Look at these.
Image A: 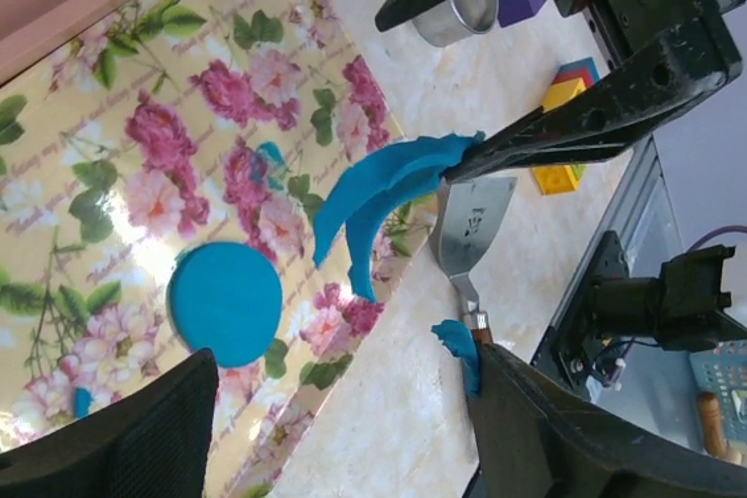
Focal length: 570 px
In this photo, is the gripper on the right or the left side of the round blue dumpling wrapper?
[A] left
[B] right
[B]
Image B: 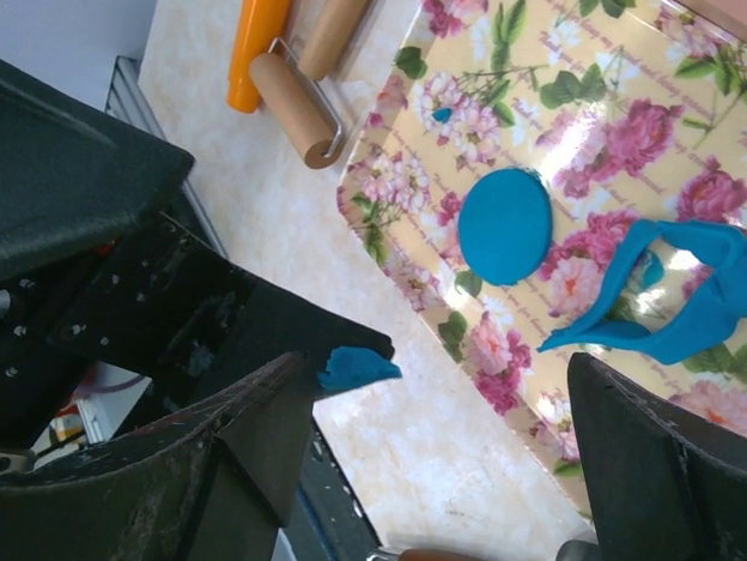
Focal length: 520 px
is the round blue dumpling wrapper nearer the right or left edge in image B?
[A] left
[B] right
[B]
